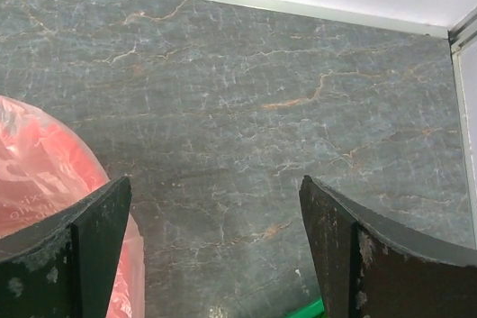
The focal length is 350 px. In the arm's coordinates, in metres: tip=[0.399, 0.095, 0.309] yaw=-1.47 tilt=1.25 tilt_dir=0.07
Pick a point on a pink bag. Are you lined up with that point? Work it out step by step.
Pink bag: pixel (9, 166)
Where the gripper would land, going straight down: (195, 245)
Offset right in the image ≈ -0.165 m
Offset up in the image ≈ 0.055 m
Image right, in the arm's axes = (cos(yaw), sin(yaw)) = (cos(-1.47), sin(-1.47)) = (0.101, -0.995)
Image up, in the arm's axes = (-sin(yaw), cos(yaw)) = (0.995, 0.101)
Move = offset right × image right + offset up × image up = -0.165 × (0.101, -0.995) + 0.055 × (0.995, 0.101) = (0.038, 0.170) m
Target = tip + move = (0.399, 0.095) + (0.038, 0.170) = (0.437, 0.265) m
Length of the move = √(0.038² + 0.170²) = 0.174 m
Lined up (within 0.02 m)? 0.174 ≥ 0.02, so no
